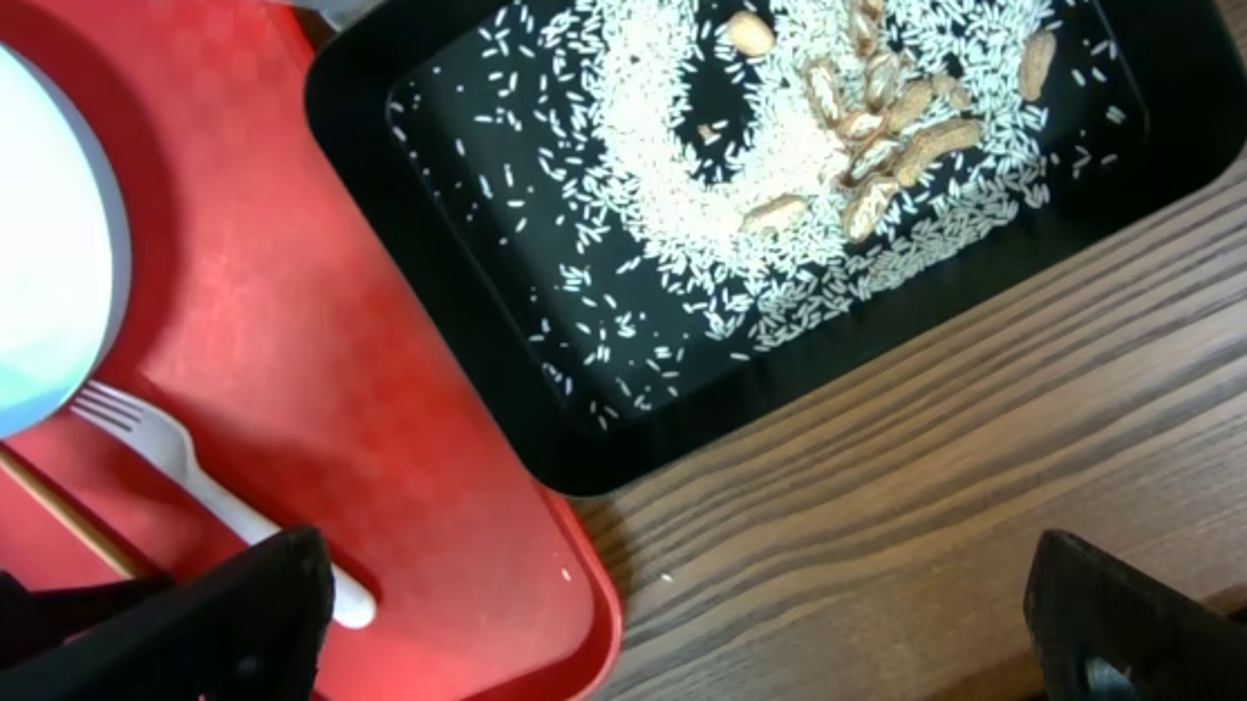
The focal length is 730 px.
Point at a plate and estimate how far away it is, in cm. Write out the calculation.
Position in the image: (50, 256)
Edges: (49, 81), (49, 415)
Size in the image = 415 - 81 = 334 px
Real size ≈ 14.1 cm
Depth = focal length * real size / size in the image = 730 * 14.1 / 334 = 30.8 cm
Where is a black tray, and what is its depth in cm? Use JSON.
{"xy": [1189, 92], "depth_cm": 23.9}
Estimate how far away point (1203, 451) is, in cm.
28.3
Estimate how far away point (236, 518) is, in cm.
32.3
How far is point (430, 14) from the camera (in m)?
0.257
